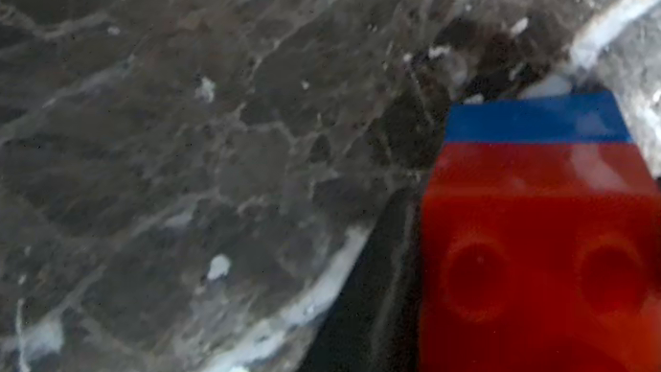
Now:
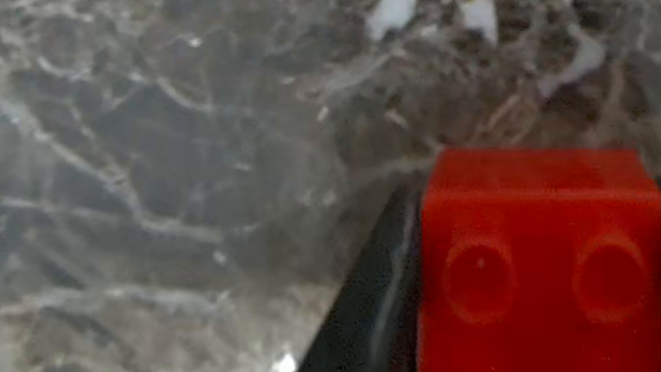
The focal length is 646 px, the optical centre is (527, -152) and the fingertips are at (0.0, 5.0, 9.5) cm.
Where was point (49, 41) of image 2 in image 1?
out of view
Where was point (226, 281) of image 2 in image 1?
[127, 46]
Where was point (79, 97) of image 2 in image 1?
out of view
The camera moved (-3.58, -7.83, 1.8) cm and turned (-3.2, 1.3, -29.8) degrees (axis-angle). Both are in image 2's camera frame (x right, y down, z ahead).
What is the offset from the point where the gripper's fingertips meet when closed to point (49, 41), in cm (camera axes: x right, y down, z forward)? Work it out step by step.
In image 1: out of view, so can't triangulate
Depth ≈ 9.9 cm
Right of the camera ≈ -7.3 cm
Down from the camera ≈ 2.8 cm
Offset = (right, down, depth) − fingertips = (-7.3, 2.8, 9.9) − (0.0, 5.0, 9.5) = (-7.3, -2.2, 0.4) cm
Between the fingers? no
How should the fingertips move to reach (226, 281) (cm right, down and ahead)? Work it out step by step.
In image 1: (127, 46)
Lens distortion: small
With the camera's turn undone = (127, 46) rotated by (3.2, -1.3, 29.8) degrees = (72, -218)
Parallax in y = -218 − 281 = -499 px
Pixels from centre = -218 − (-152) = -66 px
Depth = (focal length × move down − pixels from centre × move ahead) / parallax = (646 × (-7.83) − (-66) × 1.8) / (-499) = (-5058.18 − (-118.8)) / (-499) = -4939.38 / (-499) = 9.9 cm
Right of the camera ≈ -4.6 cm
Down from the camera ≈ 6.2 cm
Offset = (right, down, depth) − fingertips = (-4.6, 6.2, 9.9) − (0.0, 5.0, 9.5) = (-4.6, 1.2, 0.4) cm
Between the fingers? maybe
